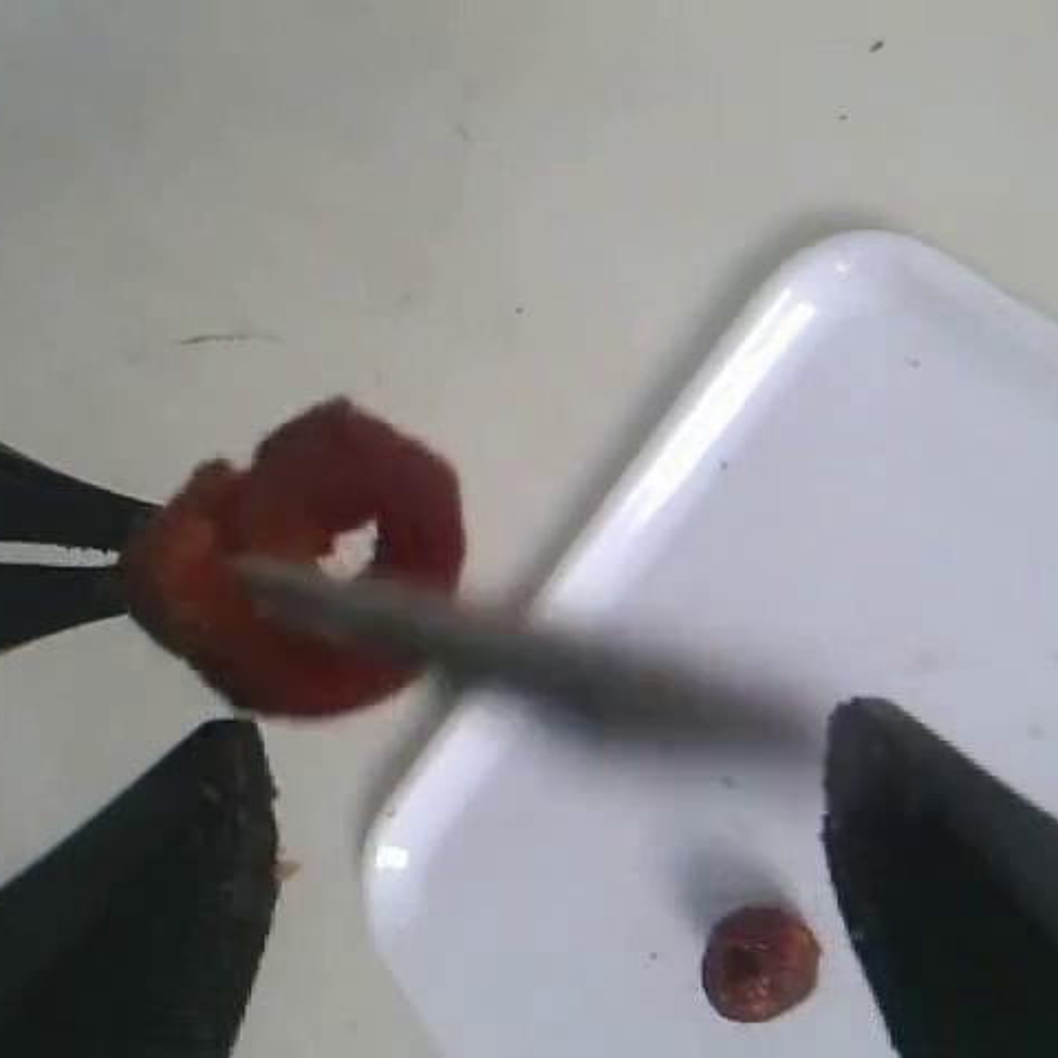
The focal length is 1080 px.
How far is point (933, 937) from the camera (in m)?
0.087
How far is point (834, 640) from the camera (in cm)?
27.8
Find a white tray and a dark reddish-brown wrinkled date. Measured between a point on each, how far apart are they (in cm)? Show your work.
White tray: at (909, 497), depth ≈ 27.1 cm
Dark reddish-brown wrinkled date: at (761, 953), depth ≈ 26.2 cm
Offset in the image plane ≈ 11.6 cm
Depth offset = 27.1 − 26.2 = 0.9 cm
Straight-line distance = √(offset in the image plane² + depth offset²) = √(11.6² + 0.9²) = 11.6 cm
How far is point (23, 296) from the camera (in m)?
0.552
